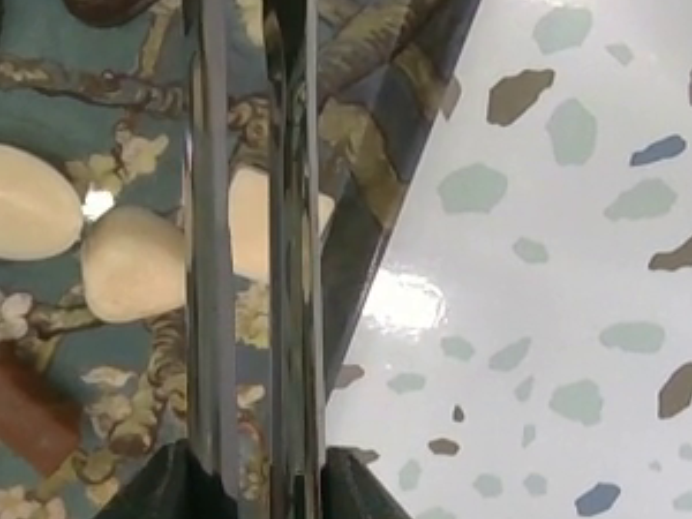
[request] Estimate the distance from the camera to the spot at pixel (310, 480). (Unit: cm) No need to be exact.
[reply] 14 cm.
[request] How much distance separates the camera from the spot at pixel (10, 390), in cm? No need to be exact.
[reply] 23 cm from the camera.
[request] What's the depth to the spot at pixel (649, 185), in cm? No need to be exact.
[reply] It's 27 cm away.
[request] Can you tell how far the spot at pixel (121, 455) is from the camera, in cm? No need to be exact.
[reply] Close to 26 cm.
[request] How far off is the spot at pixel (10, 390) from the spot at pixel (121, 455), in cm? No need to be exact.
[reply] Straight line: 5 cm.
[request] Please give distance of the spot at pixel (331, 3) from the spot at pixel (38, 402). (Unit: cm) No need to be exact.
[reply] About 13 cm.
